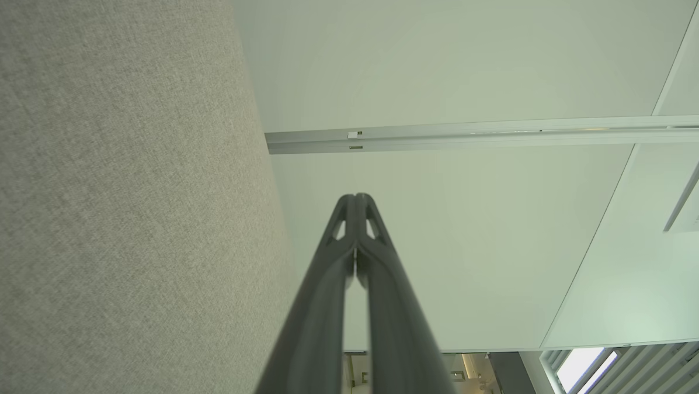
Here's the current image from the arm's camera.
**How far is the spot at pixel (413,233) from the spot at pixel (200,297) (inches)?**
about 30.2 inches

**the spot at pixel (424,14) further than 40 inches from cam
(Y/N)**
N

**Next, the distance between the spot at pixel (577,120) and the spot at pixel (466,37). Use inches.**
about 14.3 inches

